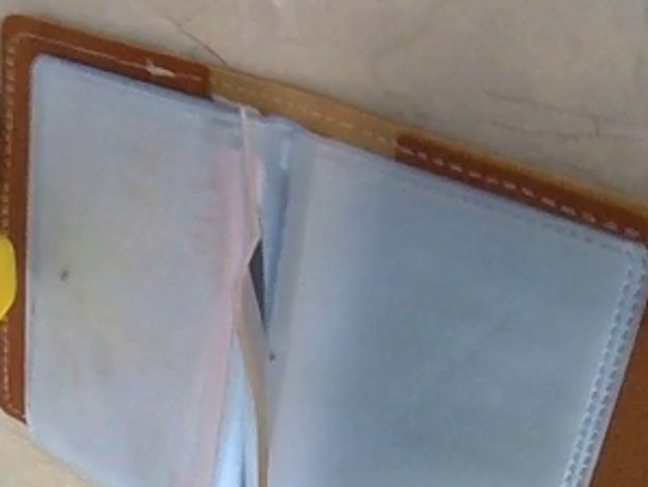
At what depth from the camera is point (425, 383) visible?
142mm

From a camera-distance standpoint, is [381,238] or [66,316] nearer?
[381,238]

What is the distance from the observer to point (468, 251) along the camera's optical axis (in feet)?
0.44

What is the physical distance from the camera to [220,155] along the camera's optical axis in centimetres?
15.6

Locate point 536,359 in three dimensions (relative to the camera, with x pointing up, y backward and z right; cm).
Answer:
(-1.8, -13.2, 3.2)

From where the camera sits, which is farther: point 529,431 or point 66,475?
point 66,475

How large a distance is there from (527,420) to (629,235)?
3.3cm

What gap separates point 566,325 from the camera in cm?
12.8

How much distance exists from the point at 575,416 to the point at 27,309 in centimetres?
12.8

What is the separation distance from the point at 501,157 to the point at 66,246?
0.10 metres

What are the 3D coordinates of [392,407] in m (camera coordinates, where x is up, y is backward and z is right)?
(-0.028, -0.146, 0.011)

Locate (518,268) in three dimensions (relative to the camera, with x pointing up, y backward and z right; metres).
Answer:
(-0.004, -0.130, 0.029)

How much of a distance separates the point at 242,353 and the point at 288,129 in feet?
0.14

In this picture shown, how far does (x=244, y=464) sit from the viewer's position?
0.556 feet

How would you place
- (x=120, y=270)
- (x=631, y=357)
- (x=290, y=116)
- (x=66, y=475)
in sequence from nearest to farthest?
(x=631, y=357), (x=290, y=116), (x=120, y=270), (x=66, y=475)

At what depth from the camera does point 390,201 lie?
139 mm

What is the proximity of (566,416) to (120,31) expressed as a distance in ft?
0.37

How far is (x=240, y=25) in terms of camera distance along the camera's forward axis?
159 millimetres

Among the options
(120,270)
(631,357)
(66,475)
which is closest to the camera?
(631,357)

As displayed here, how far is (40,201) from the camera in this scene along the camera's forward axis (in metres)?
0.19

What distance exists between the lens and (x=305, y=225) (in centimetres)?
14.8

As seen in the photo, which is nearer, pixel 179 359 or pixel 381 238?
pixel 381 238
